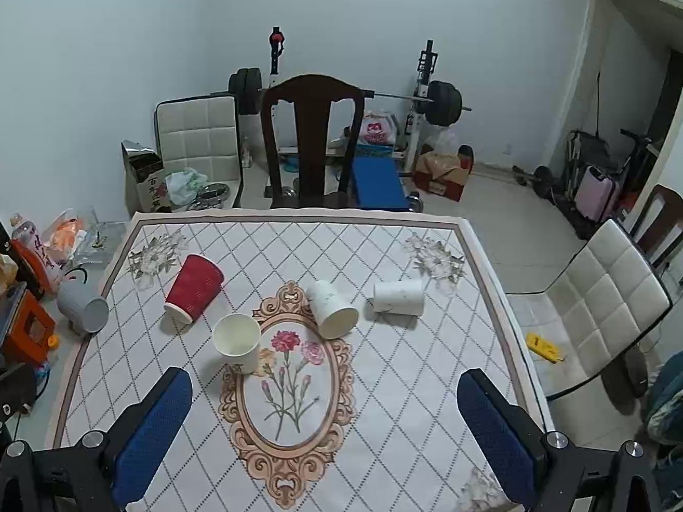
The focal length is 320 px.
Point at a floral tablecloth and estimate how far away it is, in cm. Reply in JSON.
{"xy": [394, 420], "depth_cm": 44.4}
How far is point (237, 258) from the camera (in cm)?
65.4
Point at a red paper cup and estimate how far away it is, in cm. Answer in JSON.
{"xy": [192, 287], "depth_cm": 52.0}
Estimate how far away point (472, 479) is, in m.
0.374
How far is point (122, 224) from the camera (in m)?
0.704
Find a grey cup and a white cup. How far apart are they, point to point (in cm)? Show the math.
Grey cup: at (83, 308), depth ≈ 45.7 cm
White cup: at (237, 342), depth ≈ 46.4 cm
Offset in the image plane ≈ 30.4 cm
Depth offset = 46.4 − 45.7 = 0.7 cm
Total distance = √(offset in the image plane² + depth offset²) = √(30.4² + 0.7²) = 30.4 cm
